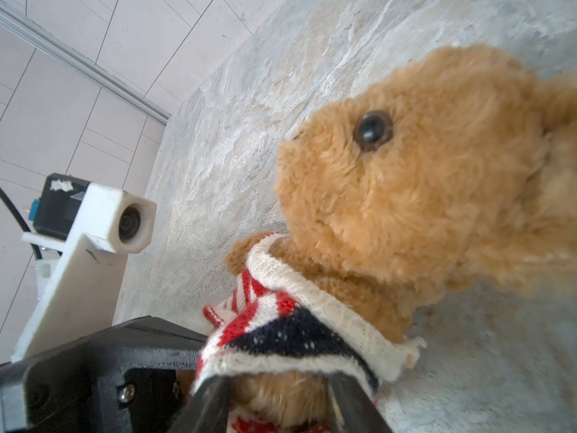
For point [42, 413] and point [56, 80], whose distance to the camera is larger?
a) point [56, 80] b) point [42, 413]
a) point [56, 80]
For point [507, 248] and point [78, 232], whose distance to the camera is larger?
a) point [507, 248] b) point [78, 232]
b) point [78, 232]
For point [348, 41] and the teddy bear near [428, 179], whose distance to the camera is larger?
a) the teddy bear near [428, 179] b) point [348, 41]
b) point [348, 41]
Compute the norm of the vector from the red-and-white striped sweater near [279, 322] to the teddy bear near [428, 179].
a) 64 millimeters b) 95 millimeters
a) 64 millimeters
